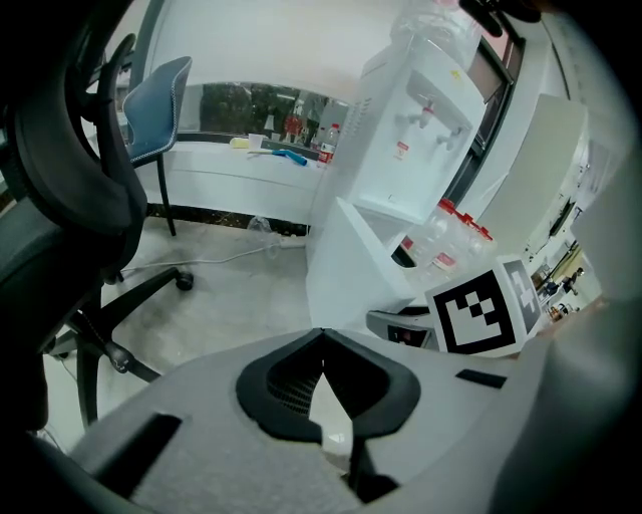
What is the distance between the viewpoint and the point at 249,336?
416 millimetres

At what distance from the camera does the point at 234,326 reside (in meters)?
0.421

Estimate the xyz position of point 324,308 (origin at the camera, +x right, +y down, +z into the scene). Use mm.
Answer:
(14, 150, 400)

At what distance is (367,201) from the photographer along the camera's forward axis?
36.5 centimetres

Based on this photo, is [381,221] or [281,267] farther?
[281,267]

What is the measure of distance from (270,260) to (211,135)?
33.20 inches

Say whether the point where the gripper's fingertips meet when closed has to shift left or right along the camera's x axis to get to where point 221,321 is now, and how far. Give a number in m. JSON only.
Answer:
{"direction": "left", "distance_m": 0.325}

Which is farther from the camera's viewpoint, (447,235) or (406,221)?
(447,235)

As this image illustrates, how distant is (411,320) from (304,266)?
0.586 meters

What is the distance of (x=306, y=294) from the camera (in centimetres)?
59.8

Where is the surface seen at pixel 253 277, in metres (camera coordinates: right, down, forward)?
(-0.267, 0.096, 0.579)

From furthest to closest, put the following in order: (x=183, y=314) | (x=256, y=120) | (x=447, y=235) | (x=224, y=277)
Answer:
(x=256, y=120) → (x=447, y=235) → (x=224, y=277) → (x=183, y=314)

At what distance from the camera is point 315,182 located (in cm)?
66.1

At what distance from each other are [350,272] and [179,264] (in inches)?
26.45

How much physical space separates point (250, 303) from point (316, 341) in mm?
491

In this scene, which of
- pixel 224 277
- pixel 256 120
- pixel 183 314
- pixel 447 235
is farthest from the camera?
pixel 256 120

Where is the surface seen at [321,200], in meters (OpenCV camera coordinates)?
(0.009, -0.216, 0.588)

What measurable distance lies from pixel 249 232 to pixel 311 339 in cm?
75.0

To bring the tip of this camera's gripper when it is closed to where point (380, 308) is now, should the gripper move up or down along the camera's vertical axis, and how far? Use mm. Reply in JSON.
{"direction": "down", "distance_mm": 27}

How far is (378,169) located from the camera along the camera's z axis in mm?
335

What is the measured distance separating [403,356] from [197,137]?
47.94 inches

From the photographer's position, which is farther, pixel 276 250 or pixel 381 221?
pixel 276 250

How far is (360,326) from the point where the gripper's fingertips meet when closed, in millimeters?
176

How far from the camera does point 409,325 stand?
147 mm

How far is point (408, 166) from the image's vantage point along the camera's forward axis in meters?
0.334

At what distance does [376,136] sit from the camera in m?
0.263

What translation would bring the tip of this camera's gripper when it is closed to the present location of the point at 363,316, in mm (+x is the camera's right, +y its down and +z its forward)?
(65, 51, 125)
